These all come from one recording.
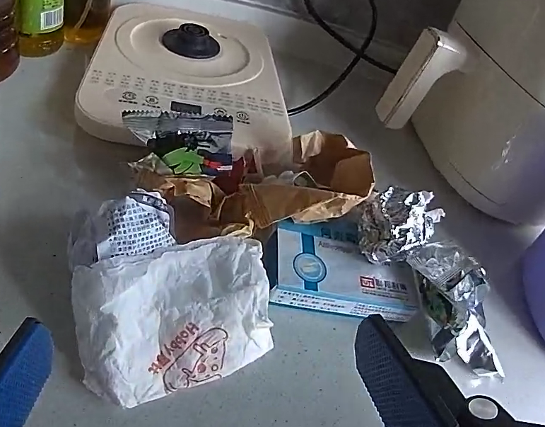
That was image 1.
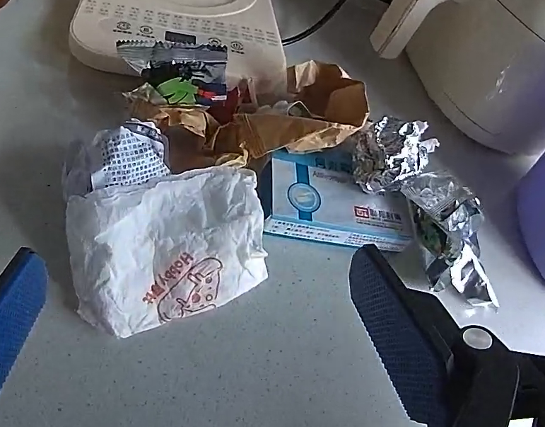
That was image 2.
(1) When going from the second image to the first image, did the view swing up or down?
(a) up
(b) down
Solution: a
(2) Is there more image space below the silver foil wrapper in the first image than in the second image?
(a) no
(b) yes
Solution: a
